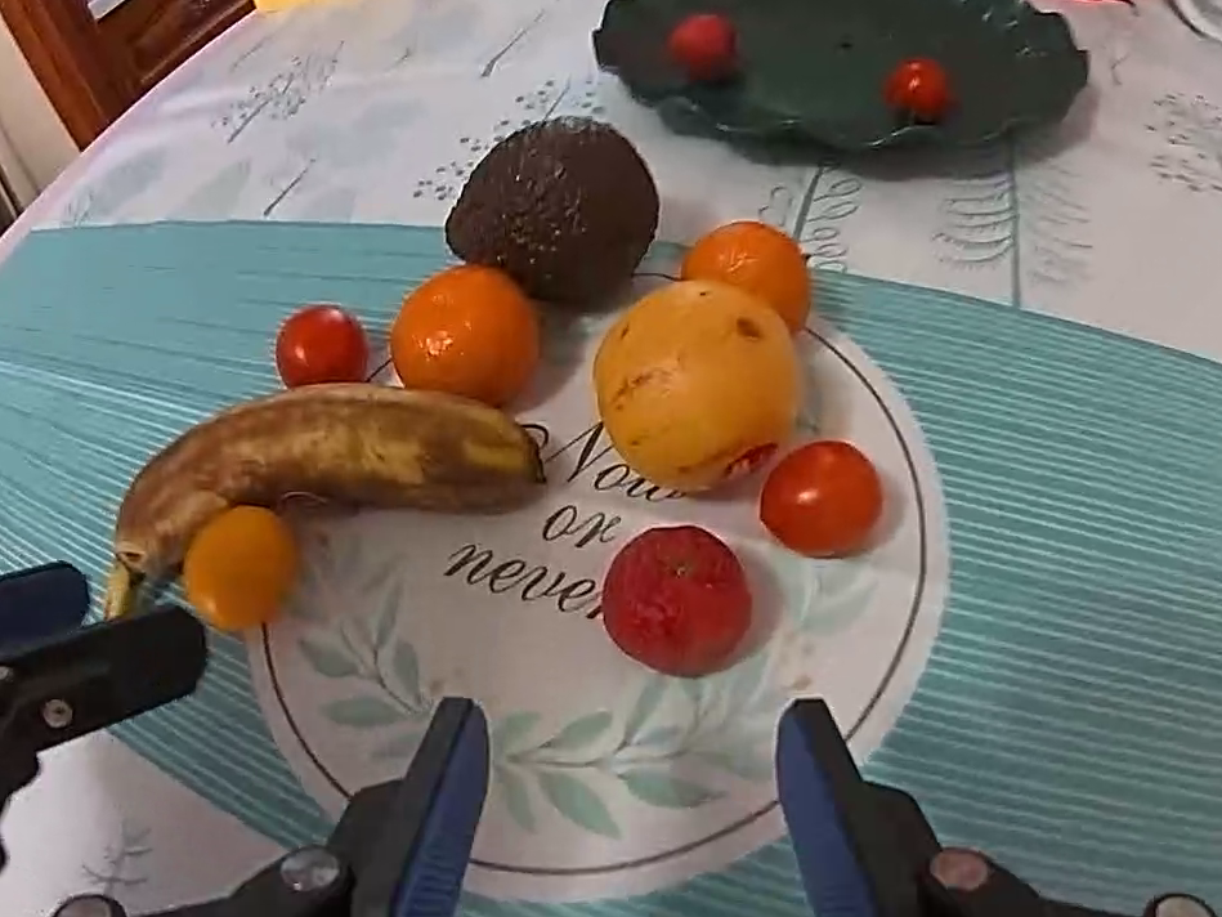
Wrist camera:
- Disregarding distance from the camera, which is smaller: the tomato near (824, 501) or the large yellow-orange fruit near (695, 374)?
- The tomato
- vertically in the picture, does the tomato near (824, 501) go down or up to reach the green plate near (824, 25)?
- Up
- Which horizontal direction should the tomato near (824, 501) be moved so that it is in the centre of the image, not off to one side?
- Left
- Find the avocado in the image. Is the tomato near (824, 501) to the right or left of it?
- Right
